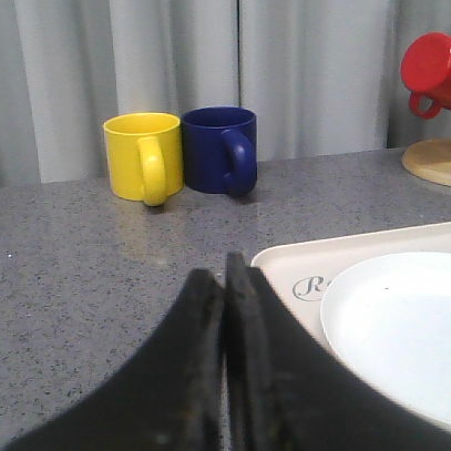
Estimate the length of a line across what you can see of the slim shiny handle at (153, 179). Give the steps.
Physical size: about 7.4 cm
Edges: (149, 136), (156, 205)
Size in pixels = sqrt((156 - 149)^2 + (205 - 136)^2) = 69 px
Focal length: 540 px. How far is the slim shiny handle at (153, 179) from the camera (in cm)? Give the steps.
Distance from the camera = focal length * physical size / size in pixels = 540 * 7.4 / 69 = 57.9 cm
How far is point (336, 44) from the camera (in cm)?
68.0
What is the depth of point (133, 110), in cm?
66.6
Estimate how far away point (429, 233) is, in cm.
50.8
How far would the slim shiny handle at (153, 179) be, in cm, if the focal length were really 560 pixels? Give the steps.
Distance from the camera = focal length * physical size / size in pixels = 560 * 7.4 / 69 = 60.1 cm
